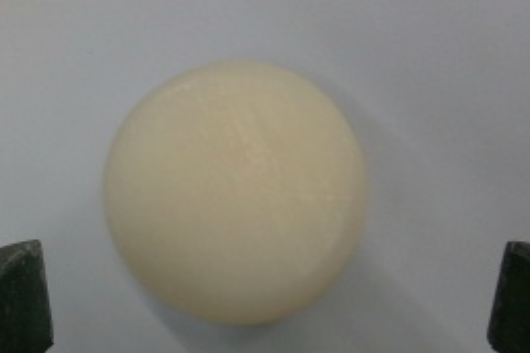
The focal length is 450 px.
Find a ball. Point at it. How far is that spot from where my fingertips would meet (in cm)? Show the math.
Where the fingertips would meet: at (267, 265), depth ≈ 11.2 cm
Ball: at (236, 188), depth ≈ 9.9 cm
Forward = object depth − fingertip depth = 9.9 − 11.2 = -1.3 cm
Right of the fingertips ≈ -0.8 cm
Down from the fingertips ≈ -1.8 cm
Total distance = √(forward² + right² + down²) = √((-1.3)² + (-0.8)² + (-1.8)²) = 2.4 cm
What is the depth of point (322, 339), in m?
0.13
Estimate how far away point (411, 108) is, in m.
0.14
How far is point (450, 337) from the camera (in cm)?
12.6
